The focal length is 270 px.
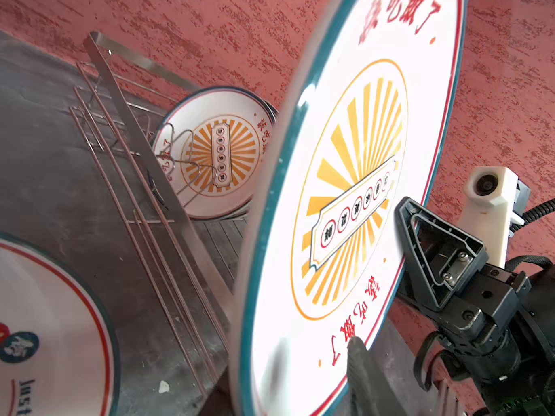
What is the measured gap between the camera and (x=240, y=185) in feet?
1.17

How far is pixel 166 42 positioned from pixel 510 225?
1.941 ft

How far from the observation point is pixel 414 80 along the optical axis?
0.14 meters

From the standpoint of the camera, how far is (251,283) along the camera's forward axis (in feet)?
0.18

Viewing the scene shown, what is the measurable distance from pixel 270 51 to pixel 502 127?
0.61m

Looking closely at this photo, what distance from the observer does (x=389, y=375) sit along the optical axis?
0.50 metres

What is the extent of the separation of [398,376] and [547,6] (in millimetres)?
906

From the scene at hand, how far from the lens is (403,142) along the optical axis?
0.527ft

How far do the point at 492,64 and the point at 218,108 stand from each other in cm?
75.7

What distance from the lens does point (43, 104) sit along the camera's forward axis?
0.36m

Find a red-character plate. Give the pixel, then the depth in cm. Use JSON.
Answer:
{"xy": [0, 335], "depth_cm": 18.7}

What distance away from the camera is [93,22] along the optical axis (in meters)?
0.45

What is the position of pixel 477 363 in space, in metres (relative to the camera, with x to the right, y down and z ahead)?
(0.170, 0.123, 0.221)

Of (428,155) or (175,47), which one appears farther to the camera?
(175,47)

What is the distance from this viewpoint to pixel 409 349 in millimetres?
646

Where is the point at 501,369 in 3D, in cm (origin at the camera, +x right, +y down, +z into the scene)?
(19.2, 12.9, 22.2)

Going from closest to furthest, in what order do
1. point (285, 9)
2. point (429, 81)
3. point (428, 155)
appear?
point (429, 81) < point (428, 155) < point (285, 9)
